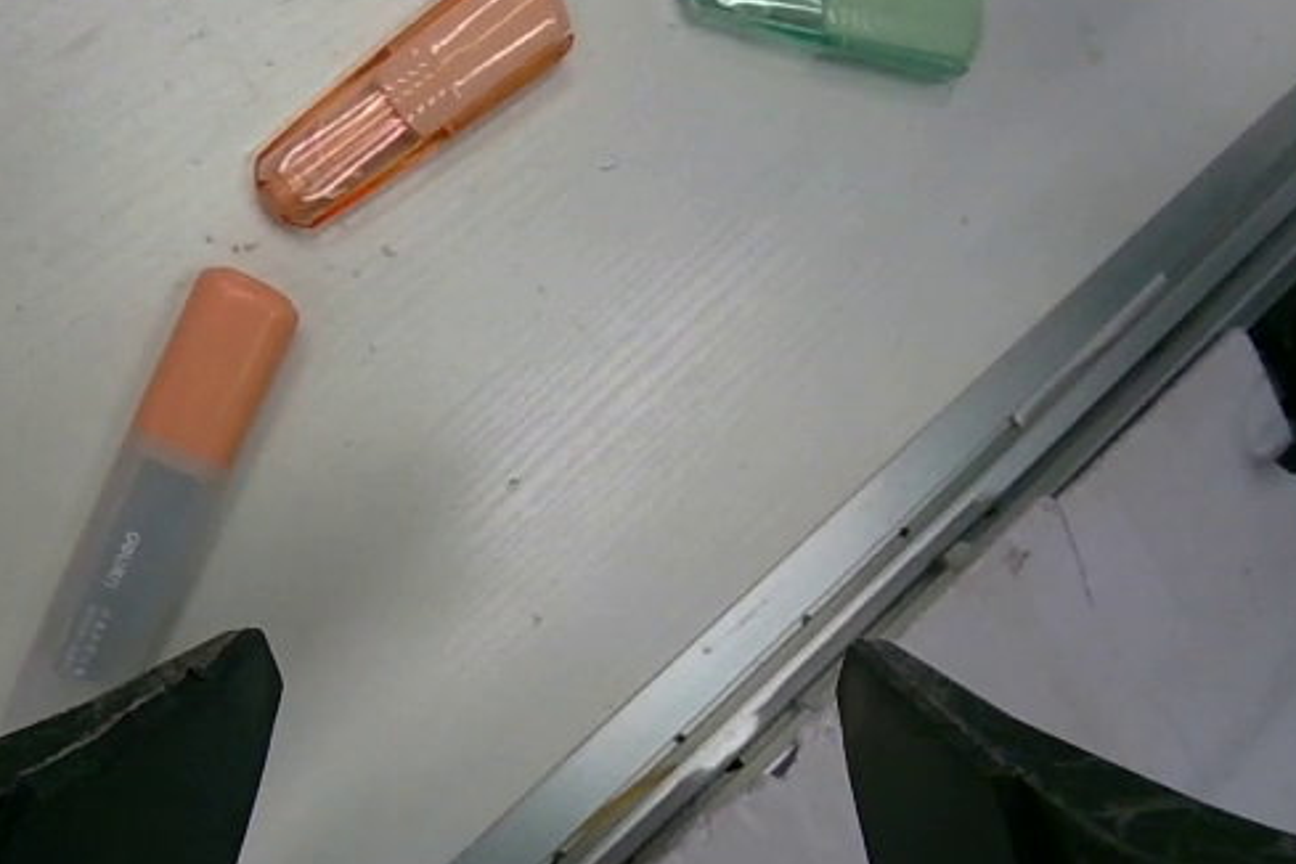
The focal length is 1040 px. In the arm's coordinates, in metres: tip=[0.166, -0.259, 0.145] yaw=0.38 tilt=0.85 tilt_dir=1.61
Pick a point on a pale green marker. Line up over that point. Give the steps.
Pale green marker: pixel (902, 17)
Spot straight below the gripper: (399, 562)
Offset right in the picture ≈ 0.131 m
Offset up in the picture ≈ 0.142 m
Picture right, in the arm's axes = (cos(yaw), sin(yaw)) = (cos(0.38), sin(0.38)) = (0.929, 0.371)
Picture up, in the arm's axes = (-sin(yaw), cos(yaw)) = (-0.371, 0.929)
Move = offset right × picture right + offset up × picture up = 0.131 × (0.929, 0.371) + 0.142 × (-0.371, 0.929) = (0.069, 0.181) m
Target = tip + move = (0.166, -0.259) + (0.069, 0.181) = (0.235, -0.078) m
Distance to move = √(0.069² + 0.181²) = 0.194 m
Lined up before moving (within 0.02 m)? 0.194 ≥ 0.02, so no
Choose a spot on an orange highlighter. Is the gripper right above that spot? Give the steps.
Orange highlighter: pixel (499, 30)
Spot straight below the gripper: (399, 562)
Offset right in the picture ≈ 0.021 m
Offset up in the picture ≈ 0.126 m
Picture right, in the arm's axes = (cos(yaw), sin(yaw)) = (cos(0.38), sin(0.38)) = (0.929, 0.371)
Picture up, in the arm's axes = (-sin(yaw), cos(yaw)) = (-0.371, 0.929)
Move = offset right × picture right + offset up × picture up = 0.021 × (0.929, 0.371) + 0.126 × (-0.371, 0.929) = (-0.027, 0.125) m
Target = tip + move = (0.166, -0.259) + (-0.027, 0.125) = (0.139, -0.134) m
Distance to move = √((-0.027)² + 0.125²) = 0.128 m
Lined up (within 0.02 m)? 0.128 ≥ 0.02, so no
